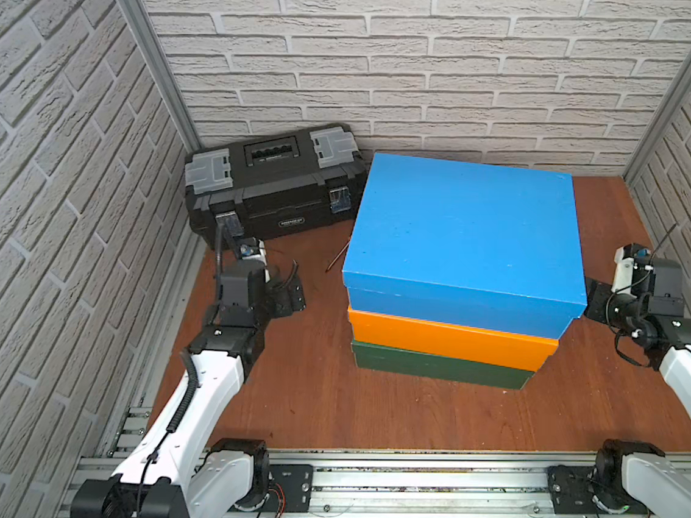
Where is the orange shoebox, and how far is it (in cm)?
(467, 343), 68.2 cm
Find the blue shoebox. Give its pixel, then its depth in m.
(411, 259), 0.633 m
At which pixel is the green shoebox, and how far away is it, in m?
(370, 357), 0.813 m
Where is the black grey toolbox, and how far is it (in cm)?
(324, 168), 100.2 cm
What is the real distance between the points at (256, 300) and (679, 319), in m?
0.593
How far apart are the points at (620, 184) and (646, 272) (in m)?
0.683
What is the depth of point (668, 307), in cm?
62.7
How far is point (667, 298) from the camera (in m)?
0.627
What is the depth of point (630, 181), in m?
1.244
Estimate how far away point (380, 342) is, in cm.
81.4
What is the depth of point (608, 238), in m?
1.106
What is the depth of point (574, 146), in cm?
120.1
